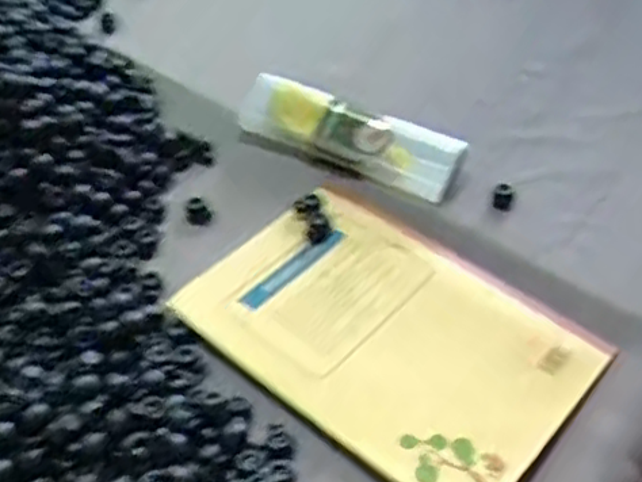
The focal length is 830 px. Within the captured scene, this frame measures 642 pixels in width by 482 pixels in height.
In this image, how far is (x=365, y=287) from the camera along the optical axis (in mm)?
485

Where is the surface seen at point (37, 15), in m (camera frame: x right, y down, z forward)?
(-0.214, -0.170, 0.627)

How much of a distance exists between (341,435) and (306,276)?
0.355 ft

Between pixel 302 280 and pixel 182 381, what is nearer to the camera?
pixel 182 381

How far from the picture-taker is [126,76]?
611 mm

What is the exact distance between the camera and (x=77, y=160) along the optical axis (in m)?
0.523

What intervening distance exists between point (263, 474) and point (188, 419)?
45mm

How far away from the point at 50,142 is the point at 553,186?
321 mm

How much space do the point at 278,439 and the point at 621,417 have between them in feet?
0.566

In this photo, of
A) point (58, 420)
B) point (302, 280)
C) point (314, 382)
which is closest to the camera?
point (58, 420)

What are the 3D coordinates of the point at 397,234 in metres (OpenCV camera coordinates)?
(0.047, -0.004, 0.511)

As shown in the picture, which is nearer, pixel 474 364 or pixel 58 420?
pixel 58 420

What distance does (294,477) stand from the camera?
400 mm

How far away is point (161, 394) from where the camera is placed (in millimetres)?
424

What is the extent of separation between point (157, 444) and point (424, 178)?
23.6 cm

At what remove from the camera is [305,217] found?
510 millimetres

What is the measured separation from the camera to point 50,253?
0.475m

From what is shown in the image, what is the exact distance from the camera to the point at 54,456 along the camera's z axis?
394 mm

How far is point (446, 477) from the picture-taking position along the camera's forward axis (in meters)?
0.395

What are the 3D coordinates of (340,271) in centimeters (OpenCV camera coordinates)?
(1.2, 1.8, 49.8)

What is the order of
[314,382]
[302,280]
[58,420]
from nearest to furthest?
1. [58,420]
2. [314,382]
3. [302,280]

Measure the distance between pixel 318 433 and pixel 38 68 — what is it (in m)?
0.313

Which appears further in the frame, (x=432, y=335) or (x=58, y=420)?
(x=432, y=335)
